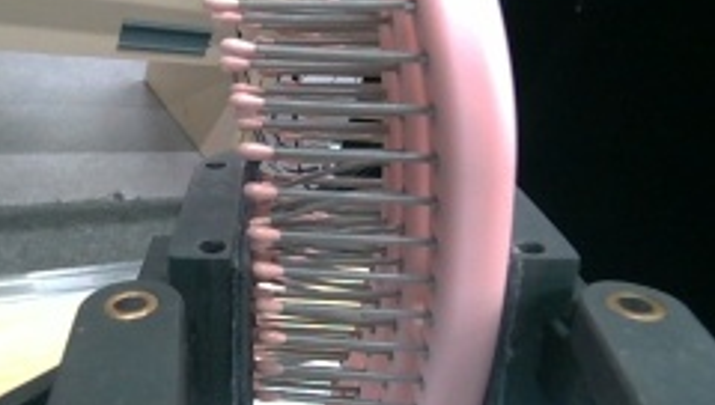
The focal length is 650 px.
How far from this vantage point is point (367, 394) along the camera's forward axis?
9.4 cm

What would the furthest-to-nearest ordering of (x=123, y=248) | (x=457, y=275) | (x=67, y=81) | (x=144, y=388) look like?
(x=67, y=81) > (x=123, y=248) > (x=457, y=275) > (x=144, y=388)

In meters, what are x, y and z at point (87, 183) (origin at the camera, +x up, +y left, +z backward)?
(0.044, 0.632, -1.444)

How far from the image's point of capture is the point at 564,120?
1407 mm

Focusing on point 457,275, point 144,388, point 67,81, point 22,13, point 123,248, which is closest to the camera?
point 144,388

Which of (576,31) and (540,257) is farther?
(576,31)

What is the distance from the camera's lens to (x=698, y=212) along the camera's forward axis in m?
1.219

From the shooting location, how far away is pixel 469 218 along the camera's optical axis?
0.256 feet

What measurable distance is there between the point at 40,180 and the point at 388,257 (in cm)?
148.4

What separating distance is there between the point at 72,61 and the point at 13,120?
0.424 meters

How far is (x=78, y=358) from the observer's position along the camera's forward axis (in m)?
0.063

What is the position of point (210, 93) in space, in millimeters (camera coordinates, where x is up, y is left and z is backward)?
(288, 392, -1663)

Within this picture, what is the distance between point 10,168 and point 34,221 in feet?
0.618

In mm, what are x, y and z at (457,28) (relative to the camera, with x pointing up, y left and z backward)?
(20, -11, -74)

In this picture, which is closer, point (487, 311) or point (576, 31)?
point (487, 311)

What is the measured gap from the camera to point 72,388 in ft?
0.192

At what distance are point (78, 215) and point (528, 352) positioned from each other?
55.25 inches

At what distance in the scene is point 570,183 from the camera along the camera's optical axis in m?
1.413

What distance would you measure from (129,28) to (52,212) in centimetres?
43.0

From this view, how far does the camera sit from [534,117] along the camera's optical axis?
1.454m

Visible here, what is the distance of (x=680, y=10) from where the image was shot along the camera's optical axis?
120.4 cm

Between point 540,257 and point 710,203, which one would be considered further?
point 710,203
